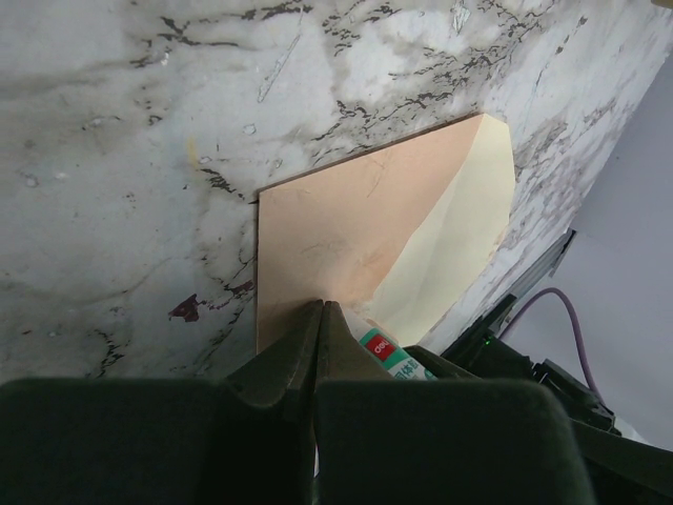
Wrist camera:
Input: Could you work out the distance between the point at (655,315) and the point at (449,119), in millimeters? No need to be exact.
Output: 632 millimetres.
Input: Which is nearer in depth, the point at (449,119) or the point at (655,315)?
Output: The point at (449,119).
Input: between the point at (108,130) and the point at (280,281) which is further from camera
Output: The point at (280,281).
